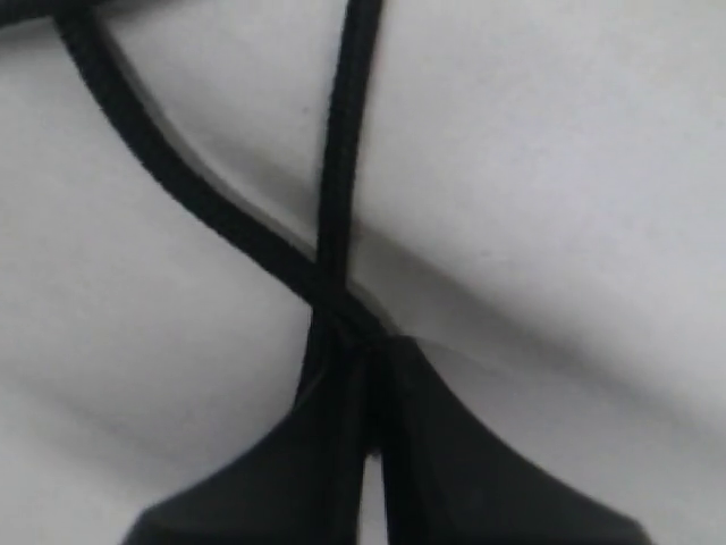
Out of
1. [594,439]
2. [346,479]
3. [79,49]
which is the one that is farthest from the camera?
[594,439]

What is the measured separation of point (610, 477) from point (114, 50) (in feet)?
0.429

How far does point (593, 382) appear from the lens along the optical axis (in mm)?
115

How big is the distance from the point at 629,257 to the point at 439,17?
0.057 meters

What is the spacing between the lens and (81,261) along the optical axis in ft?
0.375

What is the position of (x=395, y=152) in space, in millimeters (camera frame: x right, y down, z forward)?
(6, -18, 104)

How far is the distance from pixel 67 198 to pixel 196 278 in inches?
1.15

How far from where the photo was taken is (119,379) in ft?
0.399

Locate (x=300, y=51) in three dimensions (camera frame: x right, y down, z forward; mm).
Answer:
(-11, -36, 100)

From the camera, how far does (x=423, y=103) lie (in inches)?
4.00

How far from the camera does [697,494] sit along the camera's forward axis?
0.121 metres

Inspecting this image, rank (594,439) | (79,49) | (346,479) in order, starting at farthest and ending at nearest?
1. (594,439)
2. (79,49)
3. (346,479)

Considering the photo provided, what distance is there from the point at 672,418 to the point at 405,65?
0.089 meters

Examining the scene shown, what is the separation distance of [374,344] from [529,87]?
0.184ft

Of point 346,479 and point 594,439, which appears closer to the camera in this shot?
point 346,479

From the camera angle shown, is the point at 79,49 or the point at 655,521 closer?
the point at 79,49

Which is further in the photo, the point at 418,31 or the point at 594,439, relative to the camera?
the point at 594,439

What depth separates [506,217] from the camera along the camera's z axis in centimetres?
10.6

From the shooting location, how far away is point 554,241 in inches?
4.22

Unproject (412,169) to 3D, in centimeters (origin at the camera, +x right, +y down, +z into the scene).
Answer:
(1.0, -1.5, 10.5)

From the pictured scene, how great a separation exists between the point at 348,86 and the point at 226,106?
24 mm

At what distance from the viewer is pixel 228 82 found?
0.102 metres

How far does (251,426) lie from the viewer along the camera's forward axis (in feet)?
0.404
